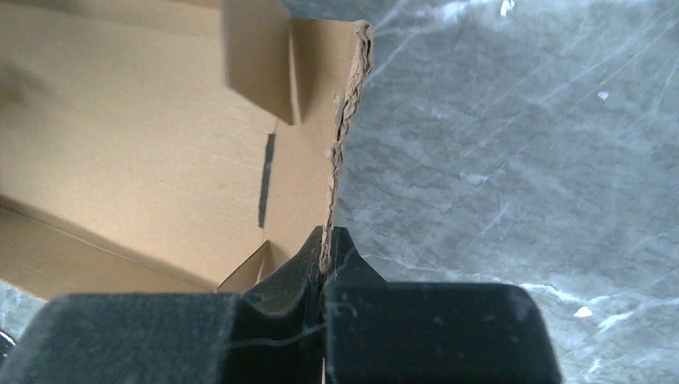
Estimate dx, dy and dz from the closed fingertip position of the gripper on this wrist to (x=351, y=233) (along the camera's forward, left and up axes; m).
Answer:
(0.096, -0.009, -0.011)

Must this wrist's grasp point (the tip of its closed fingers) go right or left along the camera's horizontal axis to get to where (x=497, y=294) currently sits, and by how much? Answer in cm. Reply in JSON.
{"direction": "right", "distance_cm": 2.0}

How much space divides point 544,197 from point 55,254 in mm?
331

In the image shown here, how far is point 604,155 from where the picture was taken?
0.204 metres

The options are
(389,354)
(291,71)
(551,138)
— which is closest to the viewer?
(389,354)

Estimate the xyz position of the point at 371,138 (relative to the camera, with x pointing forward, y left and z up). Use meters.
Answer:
(0.233, -0.017, 0.035)

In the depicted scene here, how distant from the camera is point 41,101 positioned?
25.0cm

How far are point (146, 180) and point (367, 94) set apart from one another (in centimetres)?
16.4

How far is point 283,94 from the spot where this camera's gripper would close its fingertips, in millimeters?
83

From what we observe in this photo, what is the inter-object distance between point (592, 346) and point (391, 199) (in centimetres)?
15.9

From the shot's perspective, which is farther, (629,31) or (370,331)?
(629,31)

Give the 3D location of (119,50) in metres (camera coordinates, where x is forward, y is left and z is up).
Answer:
(0.228, 0.150, 0.093)

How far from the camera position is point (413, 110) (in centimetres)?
22.5

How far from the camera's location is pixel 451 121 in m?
0.221

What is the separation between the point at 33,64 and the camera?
24.6cm

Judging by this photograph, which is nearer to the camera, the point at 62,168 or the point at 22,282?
the point at 22,282

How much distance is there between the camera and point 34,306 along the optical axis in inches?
12.73

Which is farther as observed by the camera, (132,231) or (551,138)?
(132,231)

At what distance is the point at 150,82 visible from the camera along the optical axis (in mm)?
228

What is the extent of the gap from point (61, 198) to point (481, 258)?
310 mm

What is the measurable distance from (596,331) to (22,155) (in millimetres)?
426

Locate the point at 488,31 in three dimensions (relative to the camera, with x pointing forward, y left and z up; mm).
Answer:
(209, -86, 96)

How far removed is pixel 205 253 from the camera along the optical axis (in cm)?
24.1

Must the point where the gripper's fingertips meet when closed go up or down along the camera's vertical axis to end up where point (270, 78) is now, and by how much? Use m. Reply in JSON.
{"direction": "up", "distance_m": 0.074}

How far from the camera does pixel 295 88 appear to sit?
0.645ft

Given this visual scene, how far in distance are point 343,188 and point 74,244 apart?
0.206m

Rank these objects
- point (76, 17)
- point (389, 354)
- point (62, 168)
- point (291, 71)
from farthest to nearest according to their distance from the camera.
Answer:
point (62, 168) > point (76, 17) > point (291, 71) > point (389, 354)
